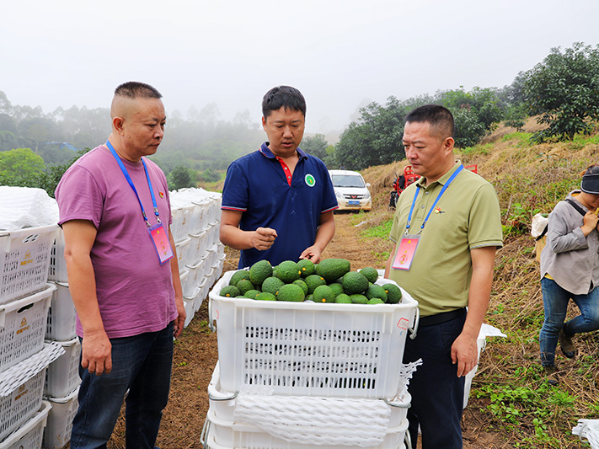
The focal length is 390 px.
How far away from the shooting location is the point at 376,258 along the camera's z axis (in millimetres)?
8949

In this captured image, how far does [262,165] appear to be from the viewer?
2481 millimetres

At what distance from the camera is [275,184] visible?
96.5 inches

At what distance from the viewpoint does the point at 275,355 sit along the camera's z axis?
1.46 m

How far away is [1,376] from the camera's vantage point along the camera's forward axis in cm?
231

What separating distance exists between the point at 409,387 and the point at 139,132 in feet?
6.56

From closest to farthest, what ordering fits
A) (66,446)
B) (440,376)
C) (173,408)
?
(440,376)
(66,446)
(173,408)

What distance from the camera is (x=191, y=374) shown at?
13.8ft

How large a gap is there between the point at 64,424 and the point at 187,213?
8.78 feet

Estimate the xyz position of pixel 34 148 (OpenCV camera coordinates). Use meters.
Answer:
(-18.19, -5.21, 26.38)

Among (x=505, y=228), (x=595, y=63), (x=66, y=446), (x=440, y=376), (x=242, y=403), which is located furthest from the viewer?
(x=595, y=63)

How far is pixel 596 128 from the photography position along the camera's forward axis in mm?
12788

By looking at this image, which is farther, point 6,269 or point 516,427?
point 516,427

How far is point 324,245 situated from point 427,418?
45.2 inches

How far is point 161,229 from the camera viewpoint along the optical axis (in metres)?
2.24

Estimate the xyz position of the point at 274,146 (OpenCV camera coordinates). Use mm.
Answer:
(-160, -487, 2448)

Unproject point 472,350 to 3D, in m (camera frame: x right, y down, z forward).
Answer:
(0.86, 0.63, 1.96)

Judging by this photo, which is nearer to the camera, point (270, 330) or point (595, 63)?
point (270, 330)

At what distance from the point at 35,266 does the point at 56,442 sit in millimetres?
1382

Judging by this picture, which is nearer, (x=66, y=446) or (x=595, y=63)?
(x=66, y=446)

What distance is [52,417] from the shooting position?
2857 mm

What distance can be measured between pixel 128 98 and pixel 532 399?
13.9 feet

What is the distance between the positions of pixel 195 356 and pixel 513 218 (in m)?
5.92
